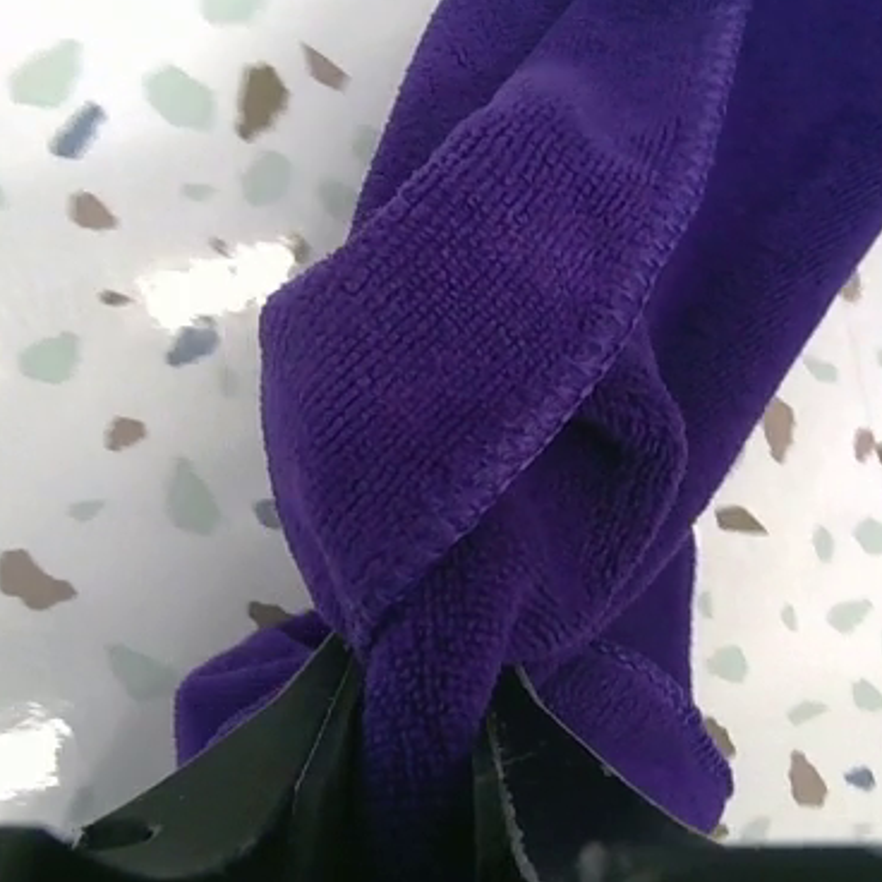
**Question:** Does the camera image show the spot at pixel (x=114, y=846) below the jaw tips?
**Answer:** yes

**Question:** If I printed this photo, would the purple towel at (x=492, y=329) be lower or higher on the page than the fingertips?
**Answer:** higher

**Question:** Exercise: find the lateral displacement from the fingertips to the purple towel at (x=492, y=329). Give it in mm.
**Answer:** 11 right

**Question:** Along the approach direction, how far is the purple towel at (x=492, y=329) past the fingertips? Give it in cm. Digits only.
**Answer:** 0.9

